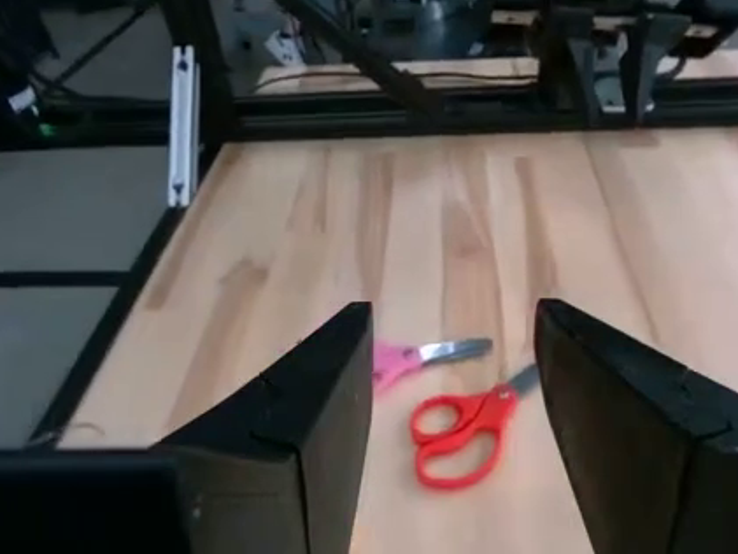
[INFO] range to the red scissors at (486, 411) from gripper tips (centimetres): 24
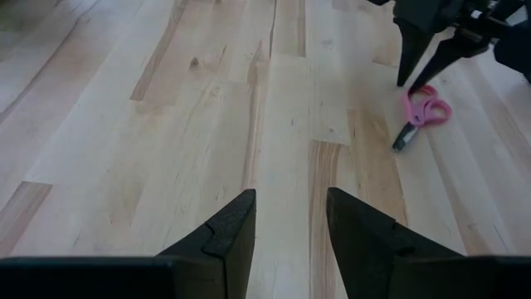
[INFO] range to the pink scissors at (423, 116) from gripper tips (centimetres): 25
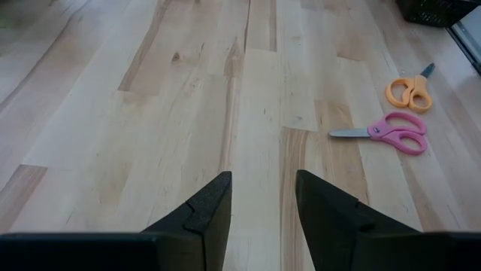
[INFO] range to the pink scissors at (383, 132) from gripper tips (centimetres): 21
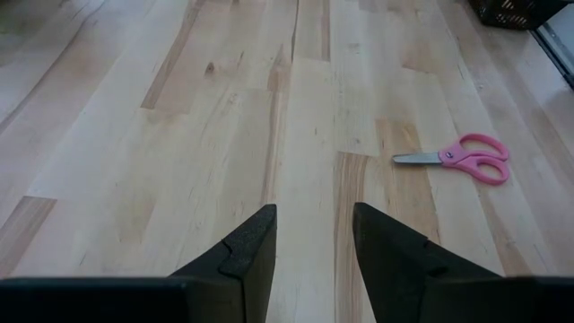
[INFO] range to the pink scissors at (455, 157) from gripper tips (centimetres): 21
